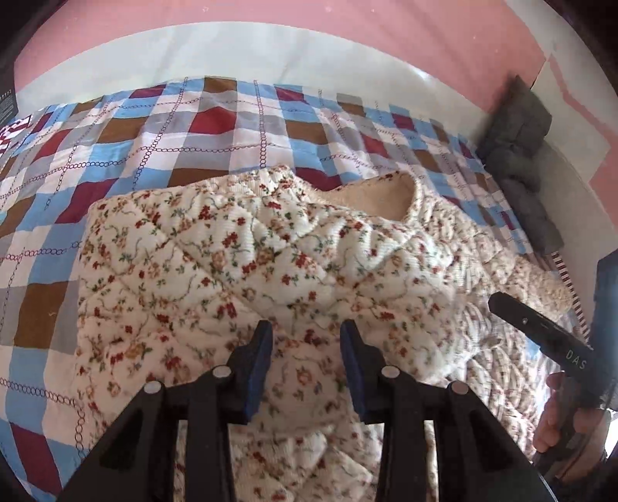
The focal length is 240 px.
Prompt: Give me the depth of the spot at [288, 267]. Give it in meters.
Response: 0.136 m.

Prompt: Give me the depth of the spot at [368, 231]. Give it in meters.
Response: 0.150 m.

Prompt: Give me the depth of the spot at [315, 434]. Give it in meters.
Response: 0.121 m.

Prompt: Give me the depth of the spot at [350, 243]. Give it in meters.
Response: 0.145 m.

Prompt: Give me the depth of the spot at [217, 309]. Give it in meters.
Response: 0.123 m.

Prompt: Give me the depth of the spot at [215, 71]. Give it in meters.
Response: 0.363 m.

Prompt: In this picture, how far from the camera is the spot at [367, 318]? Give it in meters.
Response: 0.131 m.

